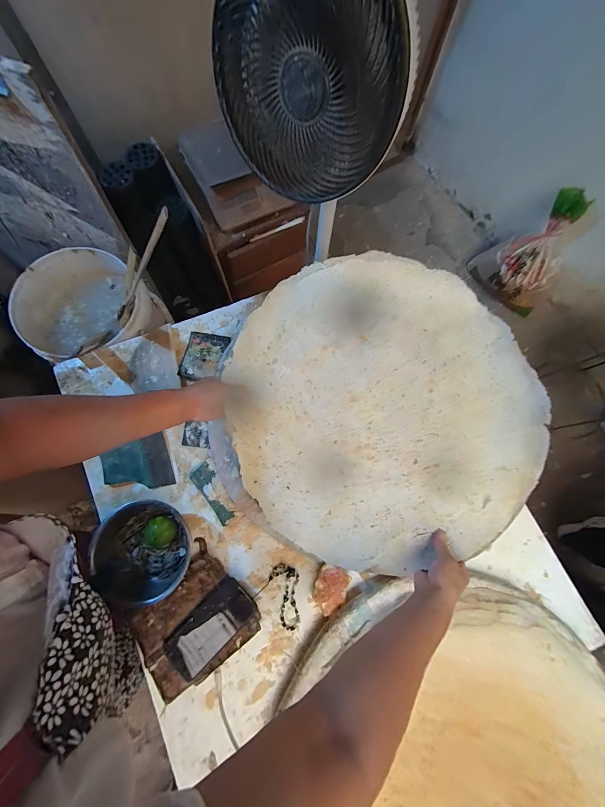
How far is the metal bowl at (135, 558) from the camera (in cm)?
53.2
